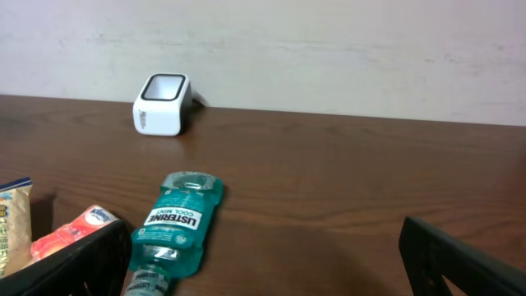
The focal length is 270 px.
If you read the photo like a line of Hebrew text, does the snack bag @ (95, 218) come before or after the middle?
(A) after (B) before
A
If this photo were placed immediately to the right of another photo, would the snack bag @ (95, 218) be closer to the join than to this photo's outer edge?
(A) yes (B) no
A
